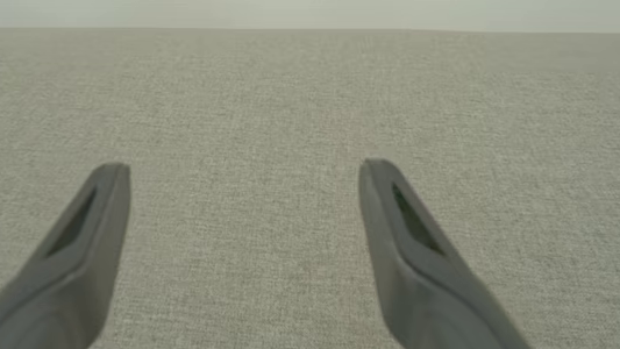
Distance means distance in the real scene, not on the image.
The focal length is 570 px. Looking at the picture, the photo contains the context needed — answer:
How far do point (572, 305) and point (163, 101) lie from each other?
25.1cm

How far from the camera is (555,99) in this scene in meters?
0.361

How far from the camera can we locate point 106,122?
333 mm

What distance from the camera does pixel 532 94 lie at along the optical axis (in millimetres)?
363

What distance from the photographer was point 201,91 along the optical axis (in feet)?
1.201

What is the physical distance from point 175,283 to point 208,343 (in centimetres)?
3.4

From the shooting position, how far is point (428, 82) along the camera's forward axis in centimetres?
38.0

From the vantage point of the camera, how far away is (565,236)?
0.261 metres

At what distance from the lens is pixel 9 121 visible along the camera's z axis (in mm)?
332

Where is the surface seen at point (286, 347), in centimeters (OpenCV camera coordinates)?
(-0.9, 6.5, 21.5)

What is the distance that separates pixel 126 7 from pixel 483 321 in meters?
0.673

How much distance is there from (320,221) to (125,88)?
184 mm

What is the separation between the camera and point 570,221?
268 millimetres

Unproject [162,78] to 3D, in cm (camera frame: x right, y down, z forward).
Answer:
(-10.1, -6.7, 38.4)

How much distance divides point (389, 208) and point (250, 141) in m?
0.225

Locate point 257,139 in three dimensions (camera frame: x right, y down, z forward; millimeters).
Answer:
(-29, -20, 317)

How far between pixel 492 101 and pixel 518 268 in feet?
0.463

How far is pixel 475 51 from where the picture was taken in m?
0.432
